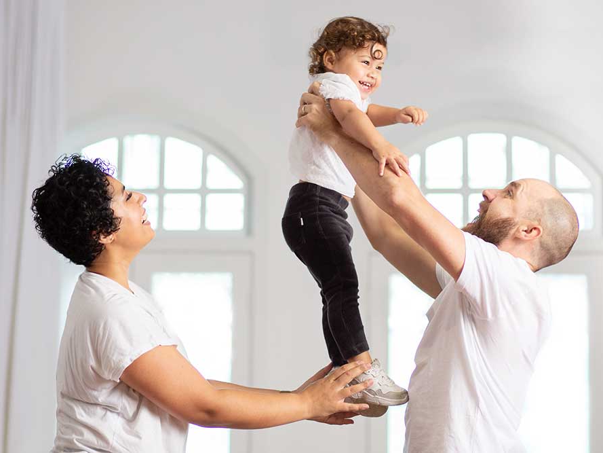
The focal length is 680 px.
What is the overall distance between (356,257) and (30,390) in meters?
1.91

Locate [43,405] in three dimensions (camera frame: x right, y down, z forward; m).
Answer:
(-1.41, 0.98, 3.75)

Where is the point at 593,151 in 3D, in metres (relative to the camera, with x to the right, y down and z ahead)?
(1.60, -0.41, 3.71)

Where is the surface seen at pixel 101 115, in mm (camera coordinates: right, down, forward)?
(-1159, -645, 3971)

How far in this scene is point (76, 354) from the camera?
1.58 m

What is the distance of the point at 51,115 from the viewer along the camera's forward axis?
3.85 m

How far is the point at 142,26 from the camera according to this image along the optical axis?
399 cm

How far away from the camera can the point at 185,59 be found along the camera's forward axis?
3.94m

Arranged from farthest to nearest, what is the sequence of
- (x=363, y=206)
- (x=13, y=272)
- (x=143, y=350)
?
1. (x=13, y=272)
2. (x=363, y=206)
3. (x=143, y=350)

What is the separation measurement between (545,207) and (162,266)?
259 centimetres

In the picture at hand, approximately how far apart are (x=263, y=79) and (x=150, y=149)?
32.6 inches

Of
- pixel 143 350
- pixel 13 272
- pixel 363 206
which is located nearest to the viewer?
pixel 143 350

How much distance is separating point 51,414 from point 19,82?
1840 millimetres

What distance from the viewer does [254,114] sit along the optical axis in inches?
152

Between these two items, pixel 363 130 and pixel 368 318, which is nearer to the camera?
pixel 363 130

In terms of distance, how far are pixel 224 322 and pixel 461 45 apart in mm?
2062

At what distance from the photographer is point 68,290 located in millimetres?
4066

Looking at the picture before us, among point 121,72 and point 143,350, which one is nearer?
point 143,350

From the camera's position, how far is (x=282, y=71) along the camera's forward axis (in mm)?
3857

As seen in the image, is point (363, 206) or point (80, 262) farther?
point (363, 206)

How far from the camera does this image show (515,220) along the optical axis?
186 centimetres

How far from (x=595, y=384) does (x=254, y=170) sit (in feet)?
7.27

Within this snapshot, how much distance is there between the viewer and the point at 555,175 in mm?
3835
